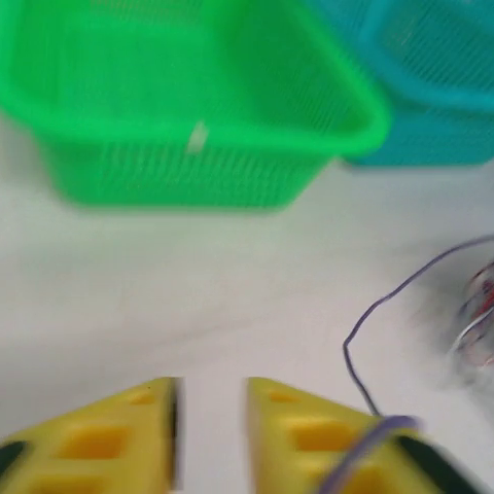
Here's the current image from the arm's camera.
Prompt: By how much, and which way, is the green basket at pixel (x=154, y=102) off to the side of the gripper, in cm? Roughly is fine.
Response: Left: 5 cm.

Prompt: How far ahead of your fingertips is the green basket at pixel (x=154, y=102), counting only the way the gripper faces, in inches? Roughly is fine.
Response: Approximately 14 in.

